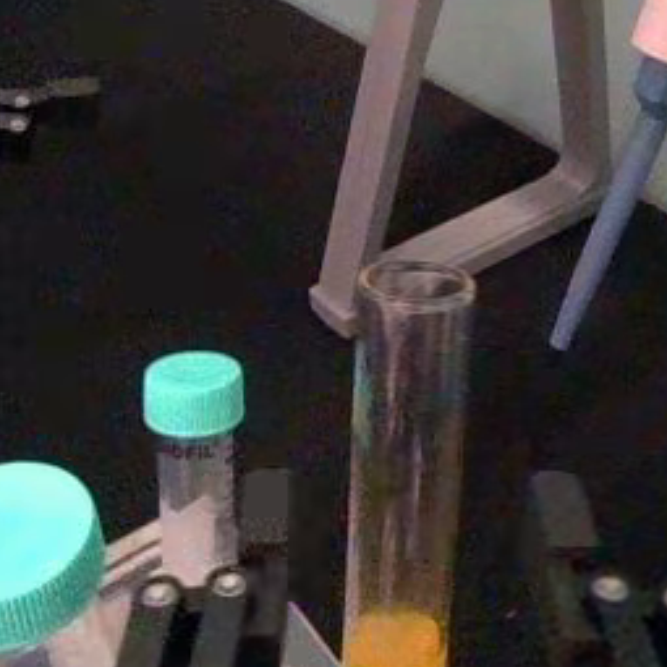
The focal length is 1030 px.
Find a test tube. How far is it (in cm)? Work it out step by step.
Position in the image: (194, 391)
Opposite edges: (158, 468), (234, 468)
Apparent size = 234 - 158 = 76 px
Physical size: about 1.6 cm
Depth = focal length * physical size / apparent size = 1030 * 1.6 / 76 = 21.7 cm
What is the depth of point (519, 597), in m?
0.32
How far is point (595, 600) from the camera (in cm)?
13.7
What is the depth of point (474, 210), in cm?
49.1
